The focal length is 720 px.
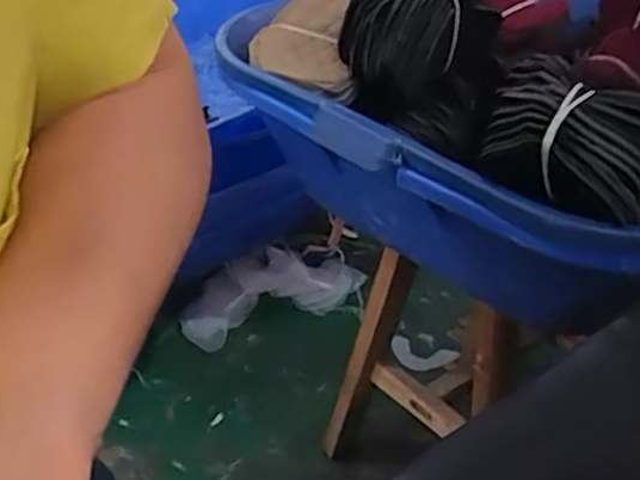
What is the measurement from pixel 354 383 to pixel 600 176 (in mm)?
664

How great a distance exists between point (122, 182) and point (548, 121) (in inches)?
10.79

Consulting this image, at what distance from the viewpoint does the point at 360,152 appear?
53.6 cm

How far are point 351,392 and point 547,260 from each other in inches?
24.35

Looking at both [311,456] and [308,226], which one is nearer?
[311,456]

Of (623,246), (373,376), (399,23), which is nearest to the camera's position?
(623,246)

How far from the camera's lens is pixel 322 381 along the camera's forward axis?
1.281 m

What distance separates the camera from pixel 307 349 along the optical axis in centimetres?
134.2

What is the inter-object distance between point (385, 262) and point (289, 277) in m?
0.615

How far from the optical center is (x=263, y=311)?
1.442m

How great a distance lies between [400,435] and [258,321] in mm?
416

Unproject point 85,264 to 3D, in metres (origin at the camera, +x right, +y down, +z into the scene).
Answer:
(-0.078, 0.008, 0.241)

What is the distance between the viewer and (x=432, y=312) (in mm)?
1468

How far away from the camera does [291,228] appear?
1.649m

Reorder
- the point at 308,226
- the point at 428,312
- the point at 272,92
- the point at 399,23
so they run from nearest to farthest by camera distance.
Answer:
the point at 399,23 < the point at 272,92 < the point at 428,312 < the point at 308,226

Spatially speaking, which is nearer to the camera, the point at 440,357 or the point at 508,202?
the point at 508,202

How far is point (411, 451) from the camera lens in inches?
43.37

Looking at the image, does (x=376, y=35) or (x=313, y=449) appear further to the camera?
(x=313, y=449)

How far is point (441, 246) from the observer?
2.016 ft

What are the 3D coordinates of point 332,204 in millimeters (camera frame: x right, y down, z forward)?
(13, -36, 738)

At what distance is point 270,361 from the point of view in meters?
1.339

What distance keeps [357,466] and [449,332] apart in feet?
1.195

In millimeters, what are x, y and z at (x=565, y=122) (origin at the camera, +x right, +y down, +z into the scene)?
(148, -71, 434)
